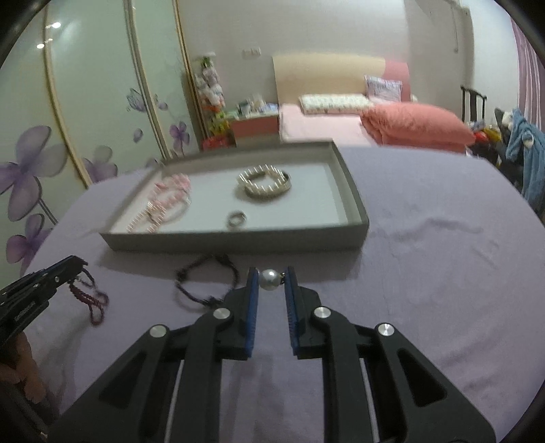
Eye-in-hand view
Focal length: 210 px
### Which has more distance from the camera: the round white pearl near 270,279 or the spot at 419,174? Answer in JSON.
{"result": "spot at 419,174"}

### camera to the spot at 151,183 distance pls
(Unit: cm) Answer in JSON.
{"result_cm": 33.6}

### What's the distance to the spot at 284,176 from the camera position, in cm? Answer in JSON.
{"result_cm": 29.3}

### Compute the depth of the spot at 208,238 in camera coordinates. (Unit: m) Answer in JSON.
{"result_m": 0.193}

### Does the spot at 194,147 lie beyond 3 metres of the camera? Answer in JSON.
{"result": false}

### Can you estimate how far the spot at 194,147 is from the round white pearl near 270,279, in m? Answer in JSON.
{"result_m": 2.173}

